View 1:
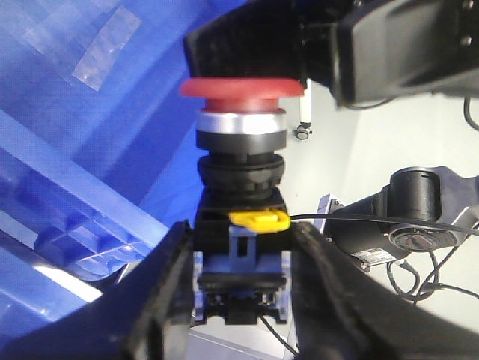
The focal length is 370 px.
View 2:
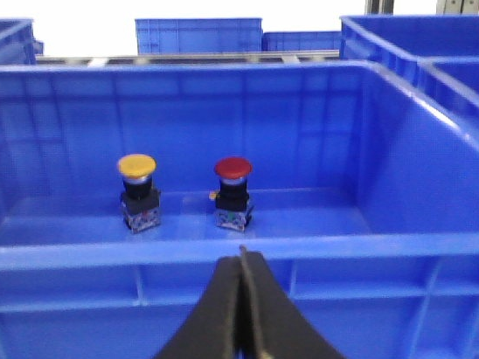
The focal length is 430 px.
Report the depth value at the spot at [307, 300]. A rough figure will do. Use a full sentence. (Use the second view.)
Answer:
The depth at the spot at [307, 300] is 19 cm.
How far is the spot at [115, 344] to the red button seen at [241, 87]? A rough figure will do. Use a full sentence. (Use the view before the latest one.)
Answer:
The red button seen at [241, 87] lies at a distance from the spot at [115, 344] of about 7 cm.
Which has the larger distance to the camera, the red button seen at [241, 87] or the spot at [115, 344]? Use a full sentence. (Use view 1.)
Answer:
Looking at the red button seen at [241, 87] and the spot at [115, 344], the one further back is the red button seen at [241, 87].
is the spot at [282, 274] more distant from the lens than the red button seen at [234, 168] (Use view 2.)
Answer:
no
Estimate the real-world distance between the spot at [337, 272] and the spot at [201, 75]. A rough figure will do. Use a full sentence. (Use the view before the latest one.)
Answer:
As the crow flies, the spot at [337, 272] to the spot at [201, 75] is 10 cm.
